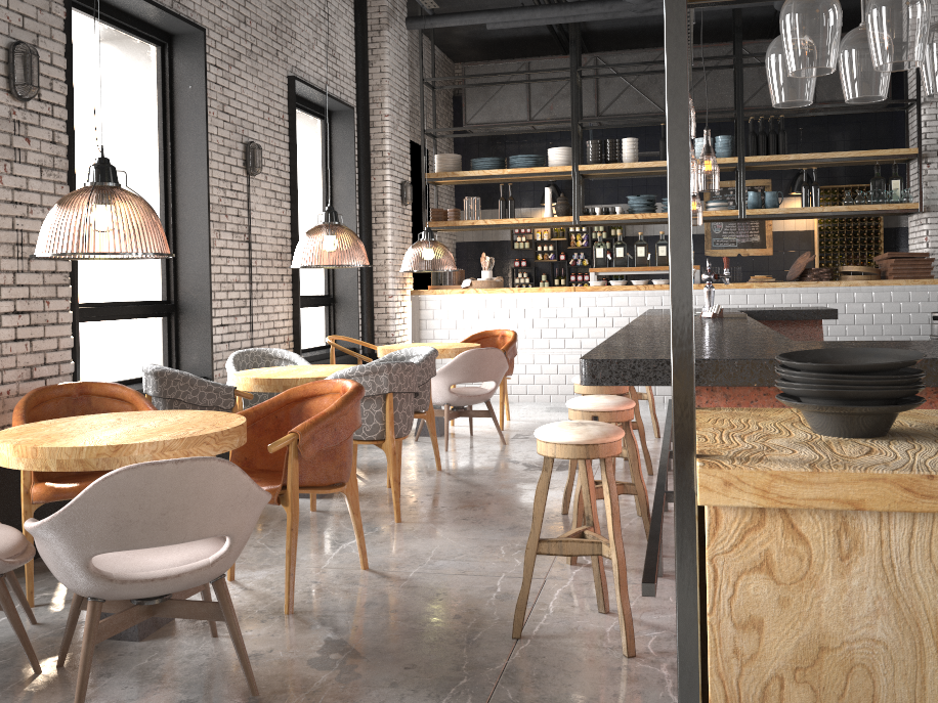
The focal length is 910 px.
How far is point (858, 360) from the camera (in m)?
1.638
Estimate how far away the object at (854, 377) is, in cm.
167.6
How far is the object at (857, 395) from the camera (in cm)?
167.7
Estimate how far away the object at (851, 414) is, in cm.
167.6
